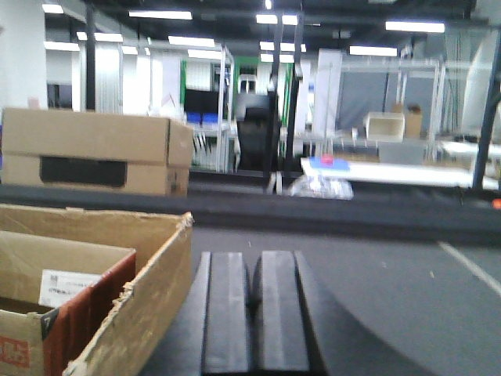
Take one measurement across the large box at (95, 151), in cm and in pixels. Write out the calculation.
True span ~ 22.1 cm
Edges: (93, 188), (99, 114)
Span in the image = sqrt((99 - 93)**2 + (188 - 114)**2) = 74 px
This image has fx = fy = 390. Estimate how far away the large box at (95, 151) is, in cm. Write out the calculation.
Depth = focal length * true span / span in the image = 390 * 22.1 / 74 = 116.5 cm
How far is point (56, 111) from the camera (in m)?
1.100
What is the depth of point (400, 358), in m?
0.067
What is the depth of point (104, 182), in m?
1.154
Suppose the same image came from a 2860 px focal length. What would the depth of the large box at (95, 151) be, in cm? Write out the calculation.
Depth = focal length * true span / span in the image = 2860 * 22.1 / 74 = 854.1 cm
